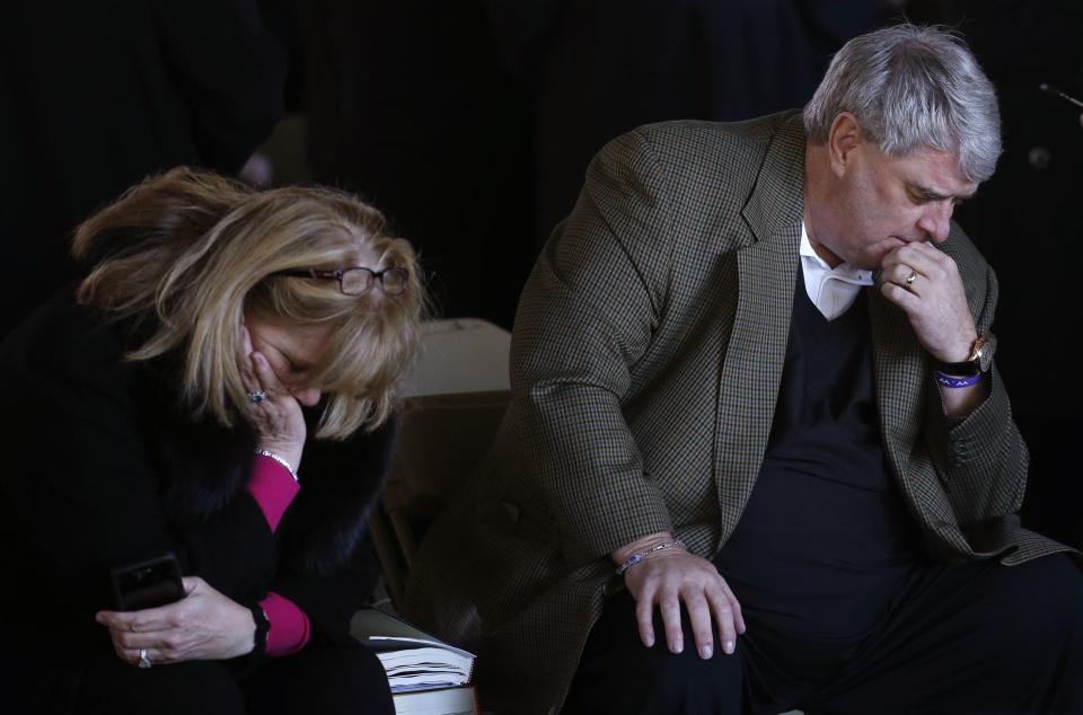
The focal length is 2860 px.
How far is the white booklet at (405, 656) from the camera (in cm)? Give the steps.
Endpoints: (351, 626), (468, 684)
Actual span ≈ 20.0 cm
Span in the image = √((468 - 351)² + (684 - 626)²) = 131 px
Distance from the camera = focal length · actual span / span in the image = 2860 · 20.0 / 131 = 436.6 cm
